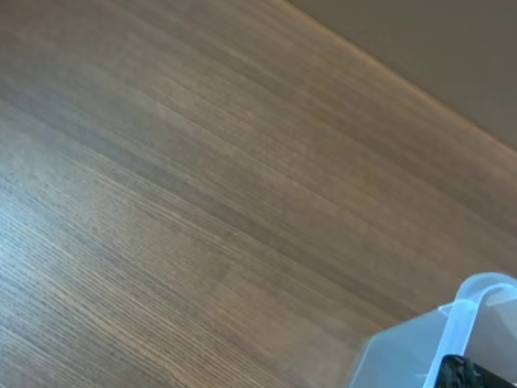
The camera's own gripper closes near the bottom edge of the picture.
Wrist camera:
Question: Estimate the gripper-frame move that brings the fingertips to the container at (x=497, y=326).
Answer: right by 0.185 m, down by 0.130 m, forward by 0.171 m

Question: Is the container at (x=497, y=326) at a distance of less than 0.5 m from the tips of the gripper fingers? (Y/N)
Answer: Y

